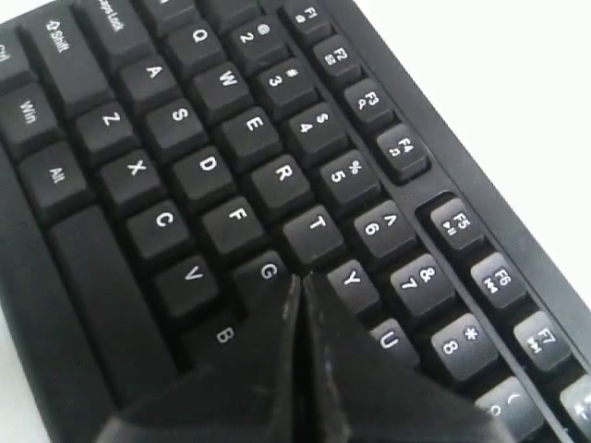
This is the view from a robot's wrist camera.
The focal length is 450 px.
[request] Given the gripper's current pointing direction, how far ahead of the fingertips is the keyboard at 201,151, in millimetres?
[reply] Around 34 millimetres.
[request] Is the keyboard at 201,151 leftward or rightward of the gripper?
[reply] Left.
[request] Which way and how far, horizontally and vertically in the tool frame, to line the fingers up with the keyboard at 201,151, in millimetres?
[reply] Left 29 millimetres, up 40 millimetres.
